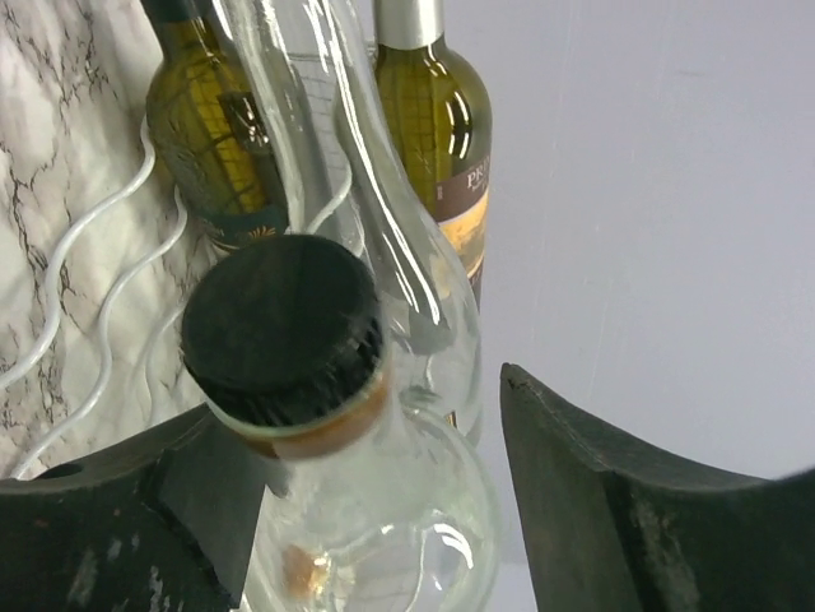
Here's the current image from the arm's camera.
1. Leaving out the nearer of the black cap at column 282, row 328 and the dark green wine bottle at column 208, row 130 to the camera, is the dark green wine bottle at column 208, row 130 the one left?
Yes
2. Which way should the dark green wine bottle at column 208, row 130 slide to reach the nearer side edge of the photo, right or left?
Left
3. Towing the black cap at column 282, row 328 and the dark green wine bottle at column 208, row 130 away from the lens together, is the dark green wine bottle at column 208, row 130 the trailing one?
No
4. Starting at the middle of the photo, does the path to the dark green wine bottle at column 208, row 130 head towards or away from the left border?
Towards
